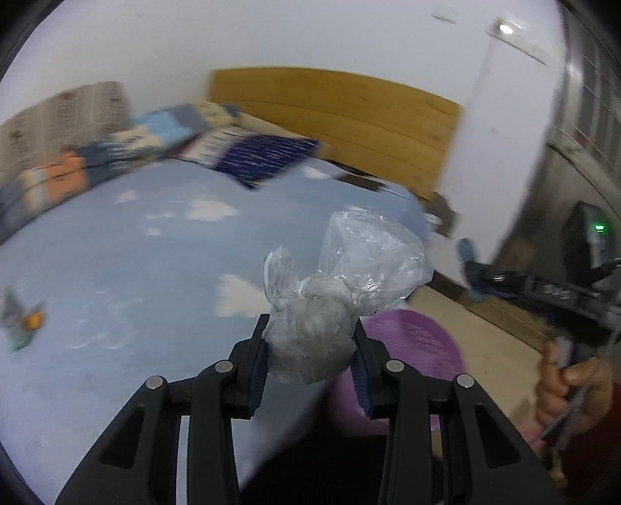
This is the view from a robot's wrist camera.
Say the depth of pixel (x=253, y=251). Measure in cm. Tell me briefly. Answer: Pixel (x=253, y=251) is at a depth of 43.7 centimeters.
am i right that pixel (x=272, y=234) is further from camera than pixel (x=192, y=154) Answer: No
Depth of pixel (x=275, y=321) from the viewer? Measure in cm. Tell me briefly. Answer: From the lens, pixel (x=275, y=321) is about 10.3 centimeters away.
